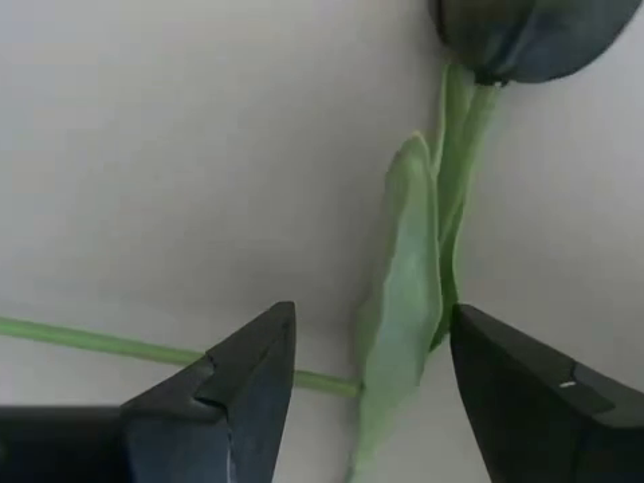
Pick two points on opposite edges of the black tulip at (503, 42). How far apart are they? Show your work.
True size ≈ 3.2 cm
Edges: (442, 42), (613, 42)
Apparent size = 613 - 442 = 171 px
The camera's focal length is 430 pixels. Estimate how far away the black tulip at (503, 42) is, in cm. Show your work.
Depth = focal length · true size / apparent size = 430 · 3.2 / 171 = 8.0 cm
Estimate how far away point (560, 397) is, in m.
0.063
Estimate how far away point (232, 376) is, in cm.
6.7
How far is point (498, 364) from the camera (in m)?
0.080
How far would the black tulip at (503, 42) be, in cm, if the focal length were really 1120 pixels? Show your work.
Depth = focal length · true size / apparent size = 1120 · 3.2 / 171 = 21.0 cm
